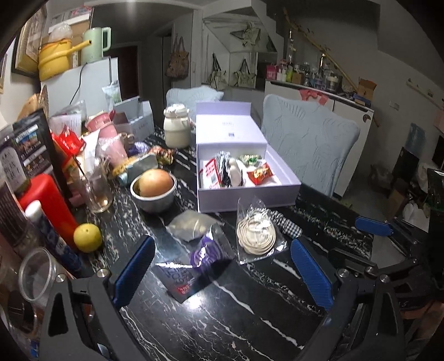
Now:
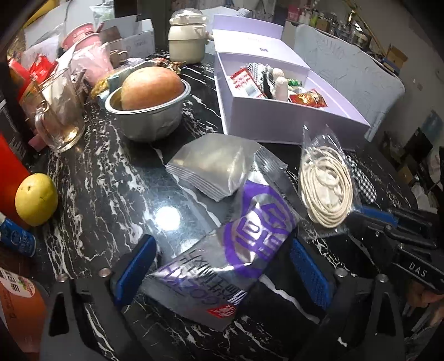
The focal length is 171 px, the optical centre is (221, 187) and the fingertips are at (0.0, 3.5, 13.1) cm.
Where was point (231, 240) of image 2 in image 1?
[193, 257]
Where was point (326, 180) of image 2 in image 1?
[255, 229]
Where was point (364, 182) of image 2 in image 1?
[288, 226]
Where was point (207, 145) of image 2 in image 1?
[187, 217]
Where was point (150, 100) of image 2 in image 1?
[156, 192]
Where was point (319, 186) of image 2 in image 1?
[249, 233]
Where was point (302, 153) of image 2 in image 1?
[239, 217]
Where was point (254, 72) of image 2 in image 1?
[218, 162]
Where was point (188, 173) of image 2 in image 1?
[177, 232]
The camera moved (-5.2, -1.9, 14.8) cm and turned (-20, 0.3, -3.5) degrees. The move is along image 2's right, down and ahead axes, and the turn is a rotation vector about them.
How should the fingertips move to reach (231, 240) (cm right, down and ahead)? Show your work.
In image 1: (193, 257)
Lens distortion: too large to triangulate
Depth by eye ≈ 9.3 cm
Right of the camera = (x - centre x) * depth / focal length = (231 - 221) * 9.3 / 171 = 0.5 cm
Down from the camera = (y - centre y) * depth / focal length = (240 - 187) * 9.3 / 171 = 2.9 cm
Offset = (right, down, depth) - fingertips = (0.5, 2.9, 9.3) - (0.0, 3.5, 13.1) = (0.5, -0.6, -3.8) cm
If I closed now, would that point be between the fingertips? maybe
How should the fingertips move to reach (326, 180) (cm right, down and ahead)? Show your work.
In image 1: (255, 229)
Lens distortion: too large to triangulate
Depth by eye ≈ 14.7 cm
Right of the camera ≈ 10.5 cm
Down from the camera ≈ -0.8 cm
Offset = (right, down, depth) - fingertips = (10.5, -0.8, 14.7) - (0.0, 3.5, 13.1) = (10.5, -4.3, 1.6) cm
If I closed now, would that point be between the fingertips? no
